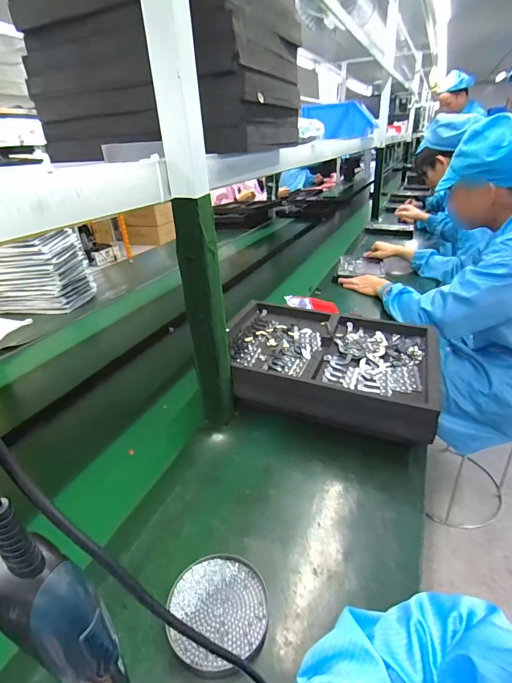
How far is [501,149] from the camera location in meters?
0.87

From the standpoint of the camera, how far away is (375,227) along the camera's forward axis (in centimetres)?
219.9

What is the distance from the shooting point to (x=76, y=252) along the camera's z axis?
1297 mm

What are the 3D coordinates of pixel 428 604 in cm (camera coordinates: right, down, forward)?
(16.9, 25.8, 35.9)

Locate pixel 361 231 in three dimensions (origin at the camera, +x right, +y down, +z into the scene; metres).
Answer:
(0.636, -0.665, 2.216)

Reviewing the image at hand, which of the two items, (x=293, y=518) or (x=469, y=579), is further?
(x=469, y=579)

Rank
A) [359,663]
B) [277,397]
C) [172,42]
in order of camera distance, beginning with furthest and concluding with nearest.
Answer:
1. [277,397]
2. [172,42]
3. [359,663]

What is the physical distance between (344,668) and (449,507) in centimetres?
128.9

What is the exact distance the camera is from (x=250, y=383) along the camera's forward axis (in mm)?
669

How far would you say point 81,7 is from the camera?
23.67 inches

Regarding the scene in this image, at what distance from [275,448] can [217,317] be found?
0.25 metres

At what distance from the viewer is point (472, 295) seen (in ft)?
3.06

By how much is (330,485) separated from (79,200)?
0.51 m

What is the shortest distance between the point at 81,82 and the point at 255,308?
55.1 cm

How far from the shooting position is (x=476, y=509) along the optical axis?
4.457ft

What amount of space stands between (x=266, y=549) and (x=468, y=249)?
4.574 feet

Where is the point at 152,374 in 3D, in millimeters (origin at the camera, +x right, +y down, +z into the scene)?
(-242, 77, 858)

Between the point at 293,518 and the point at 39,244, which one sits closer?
the point at 293,518

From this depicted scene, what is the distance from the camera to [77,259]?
1.29 metres

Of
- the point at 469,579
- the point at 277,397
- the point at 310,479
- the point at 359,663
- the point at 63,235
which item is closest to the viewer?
the point at 359,663

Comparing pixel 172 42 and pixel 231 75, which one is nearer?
pixel 172 42

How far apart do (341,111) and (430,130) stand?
15.93 inches

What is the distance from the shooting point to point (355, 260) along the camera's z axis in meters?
1.57
